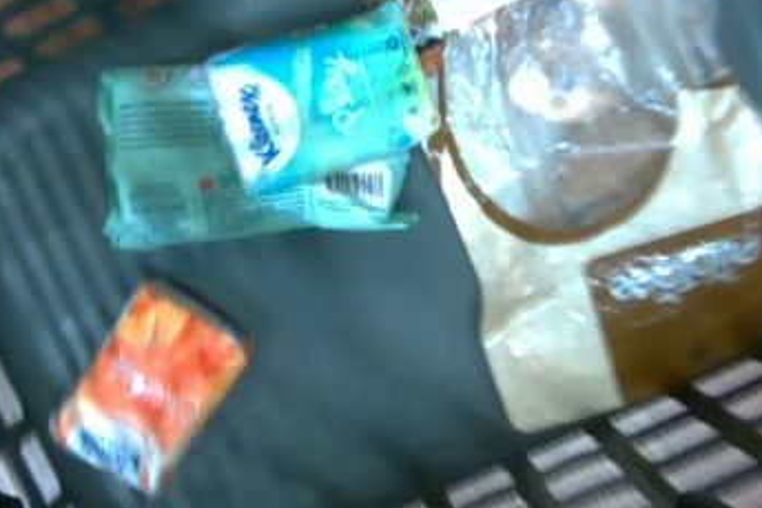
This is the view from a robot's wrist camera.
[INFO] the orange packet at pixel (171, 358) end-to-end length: 0.075 meters
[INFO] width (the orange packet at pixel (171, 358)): 0.050 meters
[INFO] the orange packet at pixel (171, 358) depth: 0.289 meters
